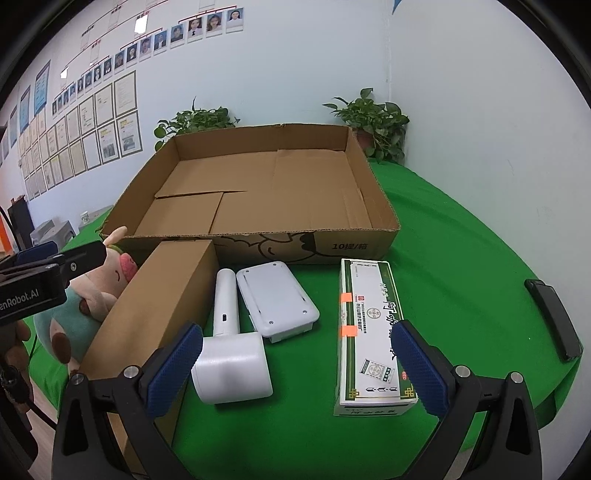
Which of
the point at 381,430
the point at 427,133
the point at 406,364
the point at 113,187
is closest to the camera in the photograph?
the point at 406,364

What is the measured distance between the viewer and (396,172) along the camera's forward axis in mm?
841

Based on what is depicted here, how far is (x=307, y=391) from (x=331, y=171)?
41.9 cm

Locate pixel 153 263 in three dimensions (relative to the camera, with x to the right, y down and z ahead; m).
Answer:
(-0.160, 0.007, 0.221)

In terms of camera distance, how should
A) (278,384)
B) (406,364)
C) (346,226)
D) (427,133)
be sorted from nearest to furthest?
(406,364) < (278,384) < (346,226) < (427,133)

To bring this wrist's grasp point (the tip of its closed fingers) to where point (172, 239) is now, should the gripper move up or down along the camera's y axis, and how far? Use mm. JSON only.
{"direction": "up", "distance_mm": 60}

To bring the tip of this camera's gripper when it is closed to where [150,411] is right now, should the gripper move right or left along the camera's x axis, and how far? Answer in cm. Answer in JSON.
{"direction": "left", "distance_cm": 4.9}

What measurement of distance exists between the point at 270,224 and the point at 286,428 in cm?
28.8

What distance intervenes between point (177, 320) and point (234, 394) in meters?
0.08

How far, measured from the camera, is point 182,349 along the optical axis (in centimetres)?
8.2

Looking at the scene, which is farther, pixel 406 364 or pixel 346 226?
pixel 346 226

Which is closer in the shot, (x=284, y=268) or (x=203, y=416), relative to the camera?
(x=203, y=416)

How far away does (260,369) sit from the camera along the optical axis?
0.488 feet

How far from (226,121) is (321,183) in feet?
3.10

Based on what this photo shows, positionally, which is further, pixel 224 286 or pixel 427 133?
pixel 427 133

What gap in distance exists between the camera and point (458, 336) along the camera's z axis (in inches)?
8.23

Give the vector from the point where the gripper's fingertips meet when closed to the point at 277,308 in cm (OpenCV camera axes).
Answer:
(-1.8, 1.4, 9.4)

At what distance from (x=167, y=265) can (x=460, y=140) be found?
2.773ft

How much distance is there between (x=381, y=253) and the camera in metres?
0.30

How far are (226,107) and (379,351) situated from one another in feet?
4.57

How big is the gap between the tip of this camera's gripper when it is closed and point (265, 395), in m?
0.08

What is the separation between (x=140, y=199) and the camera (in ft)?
1.17

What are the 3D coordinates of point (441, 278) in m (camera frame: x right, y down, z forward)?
(0.223, 0.032, 0.291)

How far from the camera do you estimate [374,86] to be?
3.170 feet

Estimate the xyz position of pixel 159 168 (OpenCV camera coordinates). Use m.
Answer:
(-0.302, -0.198, 0.412)

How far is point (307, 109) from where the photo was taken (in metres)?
1.08

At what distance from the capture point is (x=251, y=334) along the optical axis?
170mm
